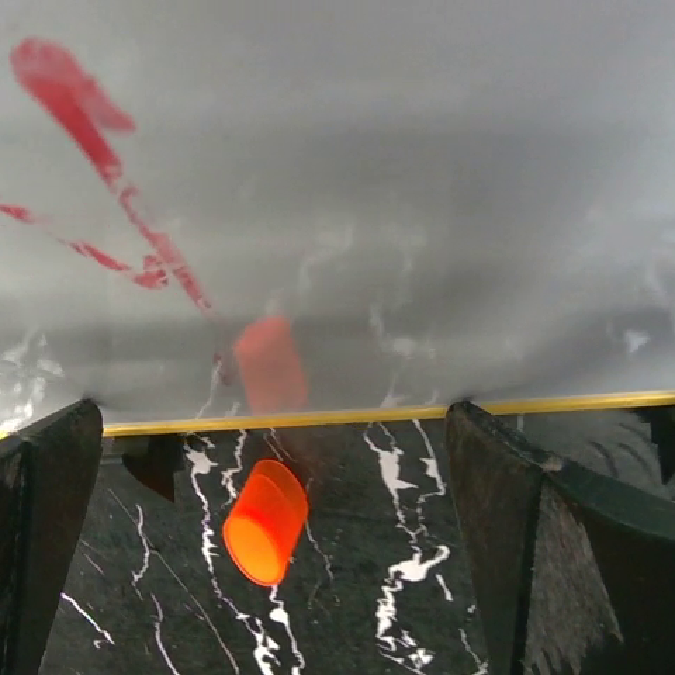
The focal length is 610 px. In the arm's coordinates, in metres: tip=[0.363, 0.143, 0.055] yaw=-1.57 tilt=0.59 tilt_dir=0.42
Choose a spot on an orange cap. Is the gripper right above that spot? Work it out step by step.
Orange cap: at (265, 521)
Where the gripper would land: (308, 359)
Offset right in the image ≈ -0.006 m
Offset up in the image ≈ -0.042 m
Image right, in the arm's axes = (cos(yaw), sin(yaw)) = (cos(-1.57), sin(-1.57)) = (0.001, -1.000)
Image up, in the arm's axes = (-sin(yaw), cos(yaw)) = (1.000, 0.001)
Move = offset right × image right + offset up × image up = -0.006 × (0.001, -1.000) + (-0.042) × (1.000, 0.001) = (-0.042, 0.006) m
Goal = tip + move = (0.363, 0.143) + (-0.042, 0.006) = (0.321, 0.149) m
Distance to move = √((-0.042)² + 0.006²) = 0.042 m
Lined up (within 0.02 m)? 0.042 ≥ 0.02, so no
